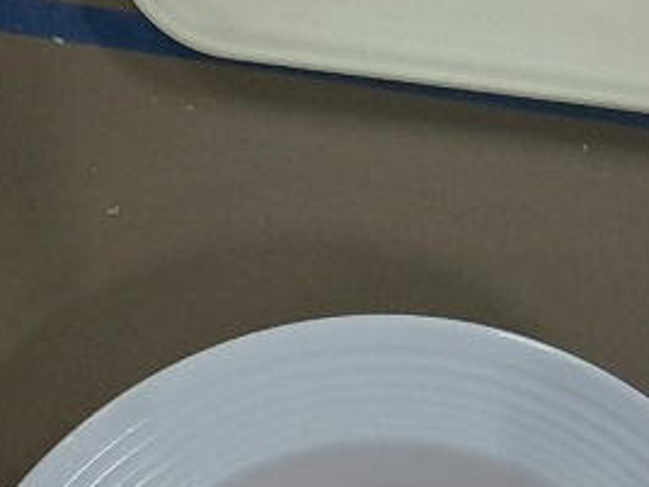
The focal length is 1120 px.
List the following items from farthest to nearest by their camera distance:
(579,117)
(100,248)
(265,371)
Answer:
(579,117) > (100,248) > (265,371)

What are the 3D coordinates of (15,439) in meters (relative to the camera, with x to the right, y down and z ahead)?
(-0.079, 0.050, 0.282)

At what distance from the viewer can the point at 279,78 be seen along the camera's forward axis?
301 millimetres

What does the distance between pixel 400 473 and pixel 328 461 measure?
0.019 m

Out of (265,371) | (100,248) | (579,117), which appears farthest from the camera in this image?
(579,117)

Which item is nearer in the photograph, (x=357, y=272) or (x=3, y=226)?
(x=3, y=226)

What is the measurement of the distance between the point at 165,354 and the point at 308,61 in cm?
8.5

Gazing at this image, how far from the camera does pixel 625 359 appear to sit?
0.321m

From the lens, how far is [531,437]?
0.279 m

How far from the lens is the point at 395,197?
0.308 metres

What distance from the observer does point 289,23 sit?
298mm

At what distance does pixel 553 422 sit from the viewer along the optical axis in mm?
279

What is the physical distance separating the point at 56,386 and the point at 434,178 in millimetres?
116

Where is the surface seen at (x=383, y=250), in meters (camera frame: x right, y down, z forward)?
(0.016, 0.002, 0.306)

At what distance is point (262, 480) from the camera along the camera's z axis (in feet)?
0.871

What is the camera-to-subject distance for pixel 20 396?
28.3 cm

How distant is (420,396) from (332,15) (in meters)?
0.104

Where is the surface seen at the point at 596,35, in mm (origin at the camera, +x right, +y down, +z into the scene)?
(76, -58, 319)

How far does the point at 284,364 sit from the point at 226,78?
81 mm

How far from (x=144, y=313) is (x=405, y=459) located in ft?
0.252

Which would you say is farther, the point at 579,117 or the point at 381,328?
the point at 579,117

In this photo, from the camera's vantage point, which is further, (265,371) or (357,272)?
(357,272)

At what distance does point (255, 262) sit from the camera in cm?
29.8
